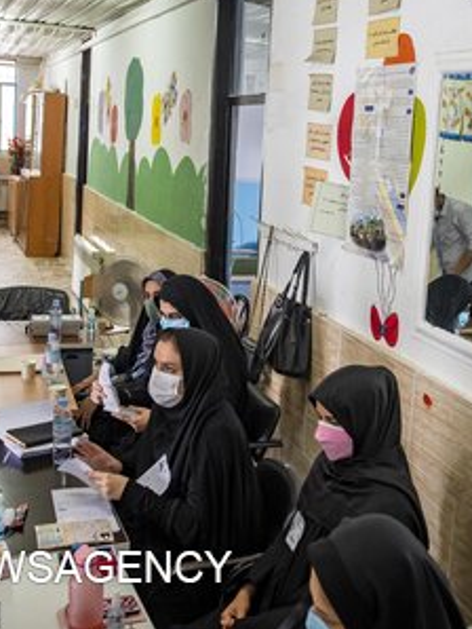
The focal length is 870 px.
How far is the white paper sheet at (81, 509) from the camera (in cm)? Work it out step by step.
Opposite edges: (52, 503), (114, 511)
Physical size ≈ 19.1 cm
Size in pixels = √((114 − 52)² + (511 − 503)²) = 63 px
Distance = focal length × physical size ÷ size in pixels = 870 × 19.1 ÷ 63 = 263.8 cm
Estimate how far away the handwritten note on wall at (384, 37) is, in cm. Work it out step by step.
Opposite edges: (382, 17), (382, 60)
Physical size ≈ 17.3 cm
Size in pixels = 60 − 17 = 43 px
Distance = focal length × physical size ÷ size in pixels = 870 × 17.3 ÷ 43 = 350.0 cm
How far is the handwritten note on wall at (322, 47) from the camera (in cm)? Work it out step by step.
Opposite edges: (322, 26), (322, 64)
Physical size ≈ 17.5 cm
Size in pixels = 64 − 26 = 38 px
Distance = focal length × physical size ÷ size in pixels = 870 × 17.5 ÷ 38 = 400.7 cm
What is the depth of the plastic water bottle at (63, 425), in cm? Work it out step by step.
Opposite edges: (59, 385), (59, 465)
Physical size ≈ 27.8 cm
Size in pixels = 465 − 385 = 80 px
Distance = focal length × physical size ÷ size in pixels = 870 × 27.8 ÷ 80 = 302.3 cm
